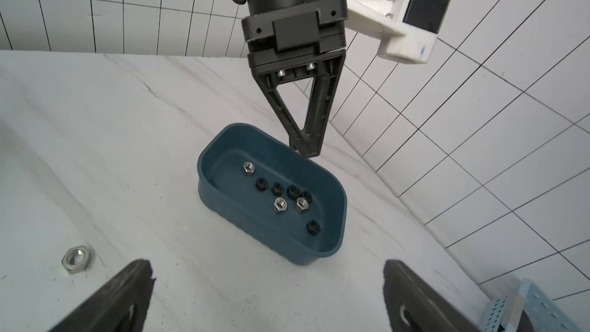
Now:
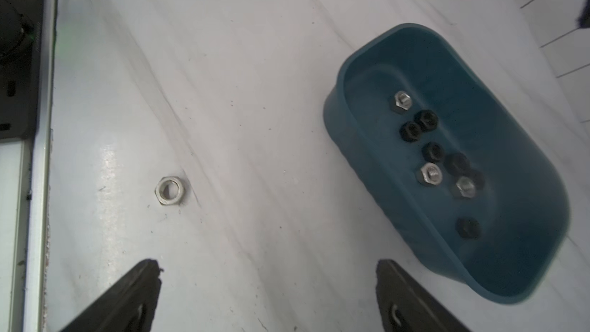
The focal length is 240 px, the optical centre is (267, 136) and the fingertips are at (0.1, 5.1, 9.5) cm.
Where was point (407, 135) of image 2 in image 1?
[260, 187]
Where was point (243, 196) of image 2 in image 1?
[143, 249]
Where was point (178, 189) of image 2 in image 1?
[84, 256]
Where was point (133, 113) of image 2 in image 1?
[36, 208]
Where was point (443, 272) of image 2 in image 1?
[306, 262]
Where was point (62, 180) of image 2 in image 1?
out of view
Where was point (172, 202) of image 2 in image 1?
[79, 267]
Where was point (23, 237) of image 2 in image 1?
out of view
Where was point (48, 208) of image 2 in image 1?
out of view
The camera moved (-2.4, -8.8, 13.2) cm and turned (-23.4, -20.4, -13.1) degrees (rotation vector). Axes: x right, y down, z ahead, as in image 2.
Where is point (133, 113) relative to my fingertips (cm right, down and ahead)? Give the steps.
In image 1: (36, 208)
Lens distortion: small, but non-square pixels can throw off triangulation
Depth: about 24.6 cm
Right of the camera: about -13.8 cm
Down from the camera: about -2.2 cm
Offset = (right, down, depth) - fingertips = (-13.8, -2.2, 24.6) - (0.1, 5.1, 9.5) = (-13.9, -7.3, 15.1) cm
Is that point where the fingertips would close? no
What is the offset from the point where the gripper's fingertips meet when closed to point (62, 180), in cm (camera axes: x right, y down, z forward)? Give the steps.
In image 1: out of view, so can't triangulate
Depth: about 21.6 cm
Right of the camera: about -18.5 cm
Down from the camera: about 3.7 cm
Offset = (right, down, depth) - fingertips = (-18.5, 3.7, 21.6) - (0.1, 5.1, 9.5) = (-18.6, -1.4, 12.1) cm
Is that point where the fingertips would close? no
